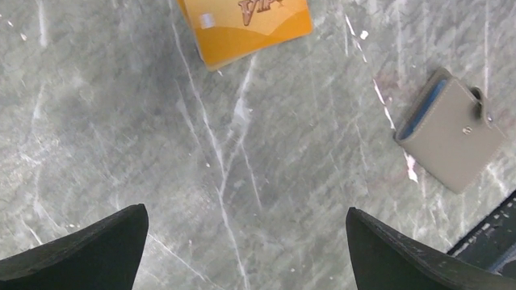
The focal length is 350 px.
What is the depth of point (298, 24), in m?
0.253
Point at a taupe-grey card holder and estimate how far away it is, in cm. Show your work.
Pixel: (450, 136)
Endpoints: (423, 166), (481, 93)
Apparent size = √((481 − 423)² + (166 − 93)²) = 93 px
Physical size ≈ 8.7 cm
Depth = focal length × physical size ÷ apparent size = 350 × 8.7 ÷ 93 = 32.7 cm
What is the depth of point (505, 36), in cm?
34.0
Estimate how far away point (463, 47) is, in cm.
32.4
